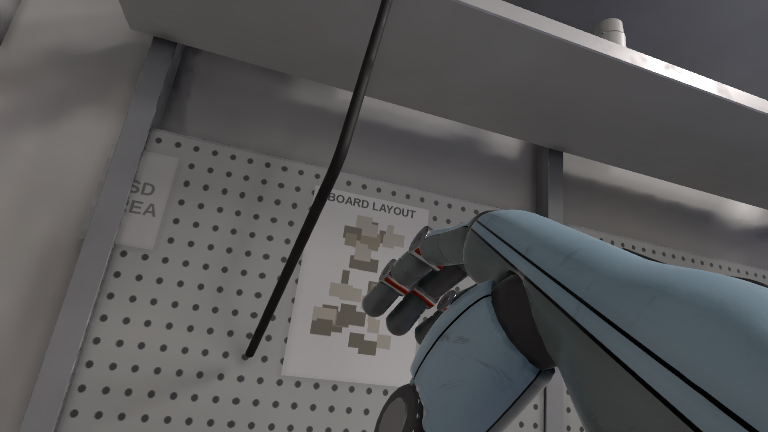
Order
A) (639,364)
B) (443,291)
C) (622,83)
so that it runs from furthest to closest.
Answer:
(622,83) → (443,291) → (639,364)

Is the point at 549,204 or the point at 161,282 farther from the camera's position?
the point at 549,204

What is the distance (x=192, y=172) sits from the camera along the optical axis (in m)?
0.62

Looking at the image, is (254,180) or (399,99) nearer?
(254,180)

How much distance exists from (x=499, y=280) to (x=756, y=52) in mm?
1178

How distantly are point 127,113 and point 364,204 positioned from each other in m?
0.38

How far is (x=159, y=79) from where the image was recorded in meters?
0.63

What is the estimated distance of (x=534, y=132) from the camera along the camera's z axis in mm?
775

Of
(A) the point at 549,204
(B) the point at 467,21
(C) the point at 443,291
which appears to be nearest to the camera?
(C) the point at 443,291

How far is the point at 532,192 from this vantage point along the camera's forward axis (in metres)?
0.84

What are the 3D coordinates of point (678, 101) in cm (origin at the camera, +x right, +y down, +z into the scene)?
(45.3, -17.6, 63.5)

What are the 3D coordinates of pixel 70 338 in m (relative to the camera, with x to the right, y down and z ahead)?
(-0.395, 0.154, 0.521)

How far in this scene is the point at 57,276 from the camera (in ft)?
1.87

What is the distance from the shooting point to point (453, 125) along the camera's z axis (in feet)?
2.71

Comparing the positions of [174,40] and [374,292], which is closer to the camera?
[374,292]

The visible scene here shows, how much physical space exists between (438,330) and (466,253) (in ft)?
0.12

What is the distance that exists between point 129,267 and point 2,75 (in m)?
0.35

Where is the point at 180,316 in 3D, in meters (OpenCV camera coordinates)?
(-0.280, 0.138, 0.568)

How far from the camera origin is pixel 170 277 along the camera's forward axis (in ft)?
1.89

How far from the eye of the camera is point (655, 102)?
645mm

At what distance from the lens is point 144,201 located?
588 mm

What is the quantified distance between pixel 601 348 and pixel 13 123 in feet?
2.61

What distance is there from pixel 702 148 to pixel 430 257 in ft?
2.64
